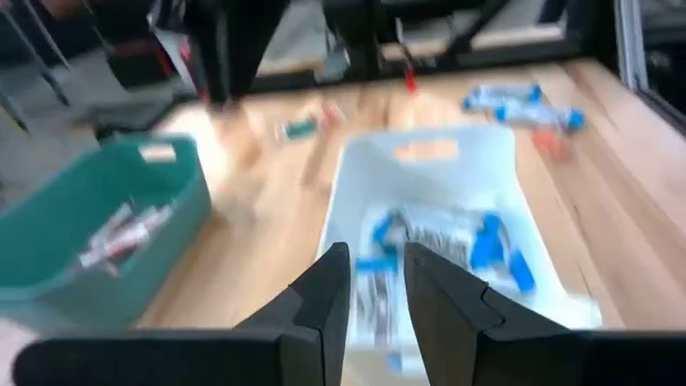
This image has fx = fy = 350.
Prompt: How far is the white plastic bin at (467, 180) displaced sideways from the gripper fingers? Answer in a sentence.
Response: Centering the tool tip on the white plastic bin at (467, 180) calls for a sideways translation of 9.9 centimetres to the right.

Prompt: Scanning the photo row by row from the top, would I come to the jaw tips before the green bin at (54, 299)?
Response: Yes.

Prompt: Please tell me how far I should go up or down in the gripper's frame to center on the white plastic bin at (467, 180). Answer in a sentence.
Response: The TCP, moving up or down in the gripper's frame to center on the white plastic bin at (467, 180), needs to go 3.8 centimetres down.

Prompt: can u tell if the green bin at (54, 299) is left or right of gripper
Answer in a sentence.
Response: The side of the gripper that the green bin at (54, 299) is on is the left.

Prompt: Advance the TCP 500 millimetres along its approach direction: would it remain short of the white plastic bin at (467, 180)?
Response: No.

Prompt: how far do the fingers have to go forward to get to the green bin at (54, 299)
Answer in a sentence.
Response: The forward offset of the green bin at (54, 299) from the gripper's fingertips along the gripper's axis is 9.7 centimetres.

